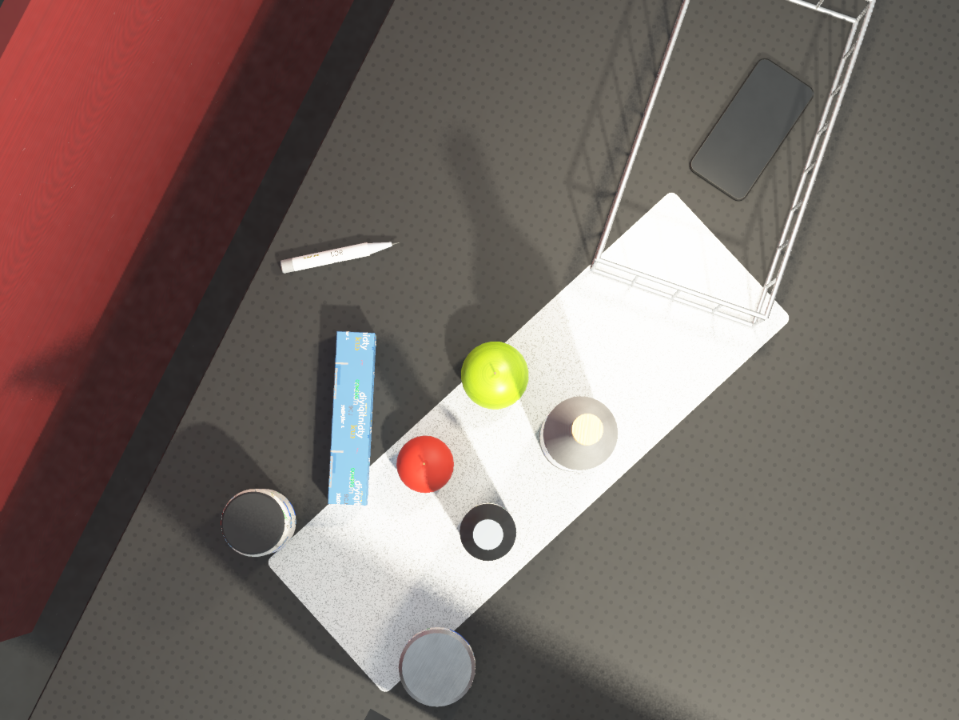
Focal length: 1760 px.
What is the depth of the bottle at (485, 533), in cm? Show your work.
True size ≈ 5.9 cm
Edges: (467, 552), (508, 512)
Size in pixels = sqrt((508 - 467)^2 + (552 - 512)^2) = 57 px
Distance = focal length * true size / size in pixels = 1760 * 5.9 / 57 = 182.2 cm
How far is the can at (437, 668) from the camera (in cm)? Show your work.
True size ≈ 8.6 cm
Edges: (437, 627), (437, 706)
Size in pixels = 706 - 627 = 79 px
Distance = focal length * true size / size in pixels = 1760 * 8.6 / 79 = 191.6 cm
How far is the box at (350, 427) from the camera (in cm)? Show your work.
True size ≈ 19.2 cm
Edges: (347, 504), (356, 332)
Size in pixels = sqrt((356 - 347)^2 + (504 - 332)^2) = 172 px
Distance = focal length * true size / size in pixels = 1760 * 19.2 / 172 = 196.5 cm
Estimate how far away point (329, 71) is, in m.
2.74
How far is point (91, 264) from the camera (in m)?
2.03
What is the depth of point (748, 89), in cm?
201.4
